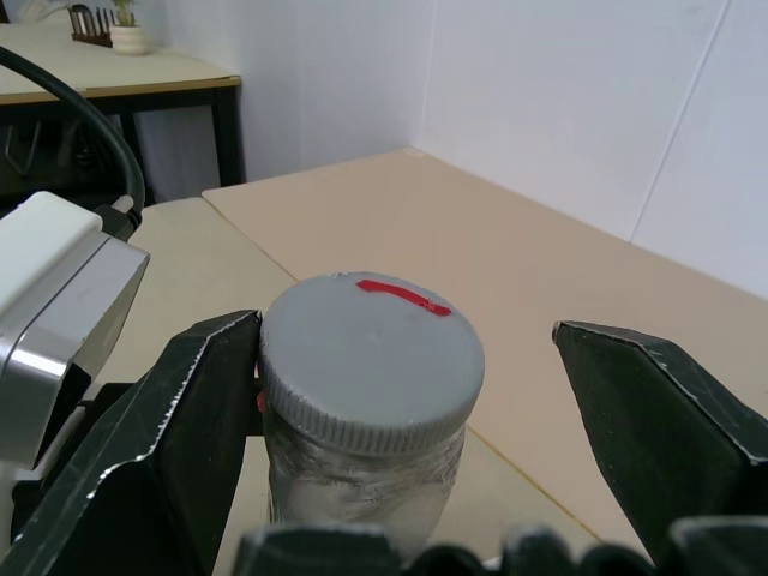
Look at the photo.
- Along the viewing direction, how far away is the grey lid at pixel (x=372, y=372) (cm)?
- ~8.3 cm
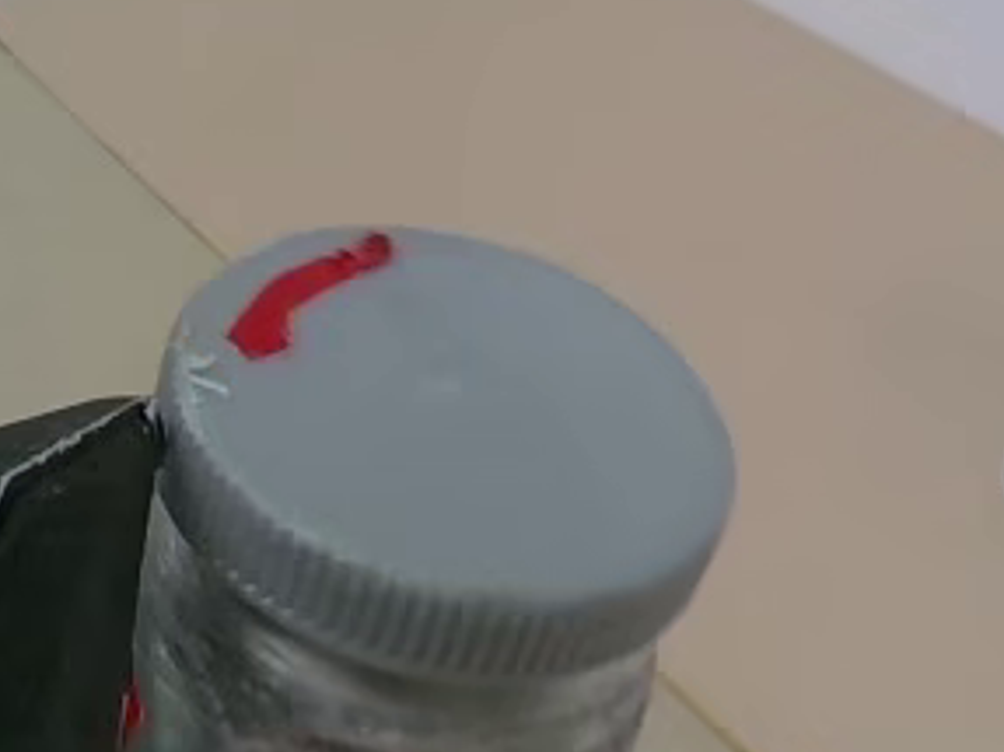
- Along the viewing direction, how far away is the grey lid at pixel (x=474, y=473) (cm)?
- ~9.3 cm
